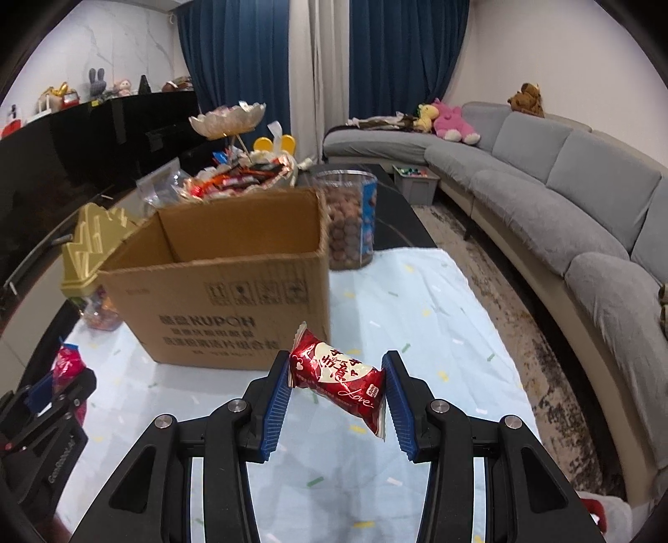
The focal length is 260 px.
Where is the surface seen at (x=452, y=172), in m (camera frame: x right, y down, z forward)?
(0.641, -0.646, 1.236)

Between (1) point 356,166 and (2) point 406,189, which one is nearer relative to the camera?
(1) point 356,166

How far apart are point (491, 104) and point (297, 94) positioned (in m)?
1.841

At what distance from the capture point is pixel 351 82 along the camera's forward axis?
191.1 cm

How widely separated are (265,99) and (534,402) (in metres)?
2.861

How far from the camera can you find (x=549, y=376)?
0.618 metres

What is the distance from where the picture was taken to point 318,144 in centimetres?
225.7

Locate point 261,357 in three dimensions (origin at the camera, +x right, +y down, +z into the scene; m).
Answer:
(-0.078, 0.071, 0.249)

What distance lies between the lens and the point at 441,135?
5.924ft

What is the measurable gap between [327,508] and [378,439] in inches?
3.23

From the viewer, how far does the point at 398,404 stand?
81 millimetres

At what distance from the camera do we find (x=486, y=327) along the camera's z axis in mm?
305

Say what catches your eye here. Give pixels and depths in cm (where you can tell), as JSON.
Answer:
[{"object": "pale marbled wall", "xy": [125, 45]}, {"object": "mottled rug", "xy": [513, 317], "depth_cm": 83.4}, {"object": "long grey sectional sofa", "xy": [555, 176]}, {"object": "white sheer panel", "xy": [319, 62]}]

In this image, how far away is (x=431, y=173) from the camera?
5.132 ft

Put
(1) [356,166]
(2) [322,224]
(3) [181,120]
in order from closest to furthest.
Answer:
(2) [322,224] → (1) [356,166] → (3) [181,120]

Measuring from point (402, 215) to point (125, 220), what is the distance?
59.5cm

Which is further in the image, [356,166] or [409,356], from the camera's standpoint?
[356,166]

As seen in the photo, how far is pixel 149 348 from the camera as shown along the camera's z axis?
0.242 meters
